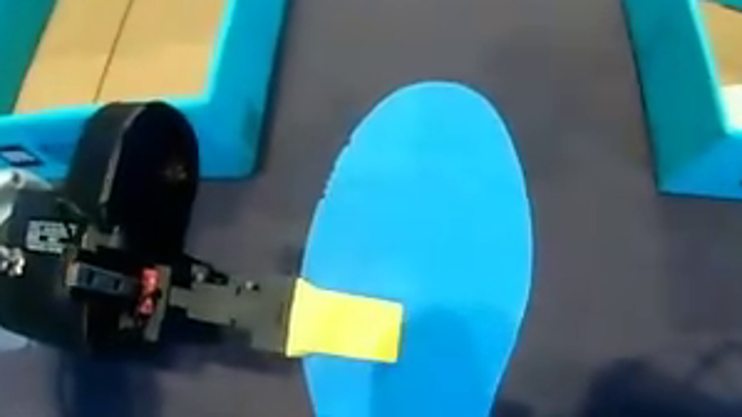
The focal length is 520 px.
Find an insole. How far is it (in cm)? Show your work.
Location: (410, 363)
Edges: (306, 369), (507, 369)
Size in pixels = 507 − 306 = 201 px
True size ≈ 7.5 cm
Depth = focal length × true size ÷ size in pixels = 520 × 7.5 ÷ 201 = 19.4 cm
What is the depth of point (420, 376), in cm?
18.9
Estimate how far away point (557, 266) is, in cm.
47.9
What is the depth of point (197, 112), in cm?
36.1
